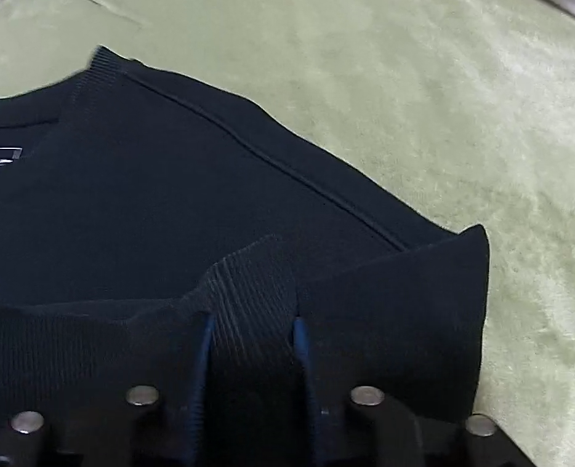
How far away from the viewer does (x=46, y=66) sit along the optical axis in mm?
239

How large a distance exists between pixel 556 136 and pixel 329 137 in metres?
0.135

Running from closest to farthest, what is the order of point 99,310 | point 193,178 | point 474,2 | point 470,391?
1. point 470,391
2. point 99,310
3. point 193,178
4. point 474,2

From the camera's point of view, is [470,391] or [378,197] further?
[378,197]

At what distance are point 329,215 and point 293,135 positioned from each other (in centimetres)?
4.5

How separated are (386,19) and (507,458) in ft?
0.850

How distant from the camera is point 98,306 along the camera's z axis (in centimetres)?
13.7

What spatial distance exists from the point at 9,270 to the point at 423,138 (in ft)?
0.694

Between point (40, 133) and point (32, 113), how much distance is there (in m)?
0.027

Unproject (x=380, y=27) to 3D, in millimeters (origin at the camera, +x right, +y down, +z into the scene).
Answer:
(65, -138, 224)

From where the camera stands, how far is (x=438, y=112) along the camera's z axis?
182 mm

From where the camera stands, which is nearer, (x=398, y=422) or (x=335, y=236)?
(x=398, y=422)

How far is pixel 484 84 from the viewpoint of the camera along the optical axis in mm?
193

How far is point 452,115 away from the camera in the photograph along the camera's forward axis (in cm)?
18.0

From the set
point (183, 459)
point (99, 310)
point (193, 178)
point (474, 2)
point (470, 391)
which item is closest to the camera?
point (183, 459)

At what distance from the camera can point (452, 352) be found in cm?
11.3

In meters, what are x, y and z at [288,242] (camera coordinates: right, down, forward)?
(0.000, 0.003, 0.146)

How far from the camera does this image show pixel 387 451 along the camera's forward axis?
0.205 ft

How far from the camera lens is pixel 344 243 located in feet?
0.475

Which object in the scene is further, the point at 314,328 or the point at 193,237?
the point at 193,237

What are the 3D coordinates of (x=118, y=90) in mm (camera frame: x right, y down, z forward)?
(-90, -78, 180)

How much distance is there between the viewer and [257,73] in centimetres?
20.3

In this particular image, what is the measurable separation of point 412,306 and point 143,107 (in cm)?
15.7
